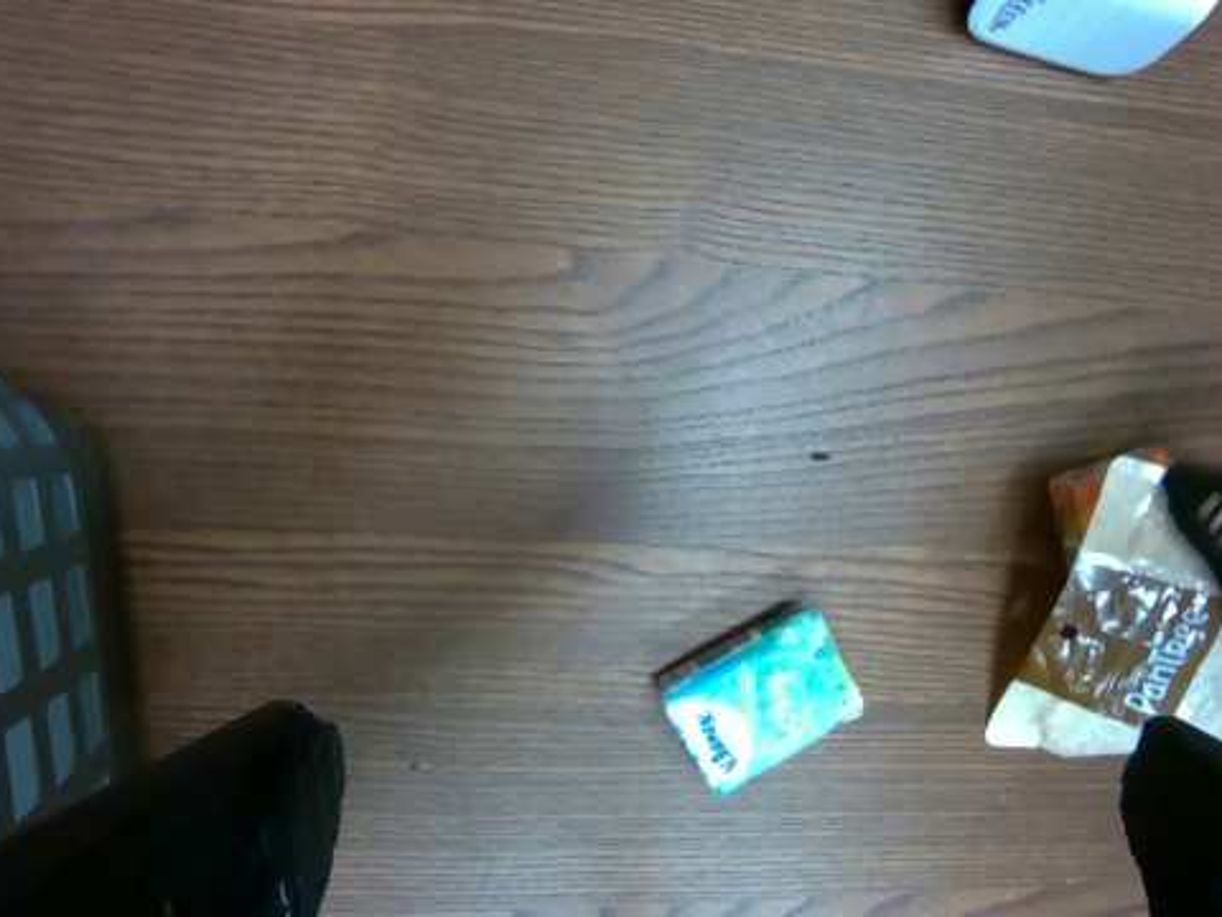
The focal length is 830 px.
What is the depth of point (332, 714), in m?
0.340
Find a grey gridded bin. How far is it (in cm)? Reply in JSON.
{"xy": [16, 676], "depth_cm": 23.2}
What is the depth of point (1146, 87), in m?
0.388
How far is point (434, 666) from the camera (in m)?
0.346
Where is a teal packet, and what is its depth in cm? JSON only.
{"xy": [762, 691], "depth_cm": 34.1}
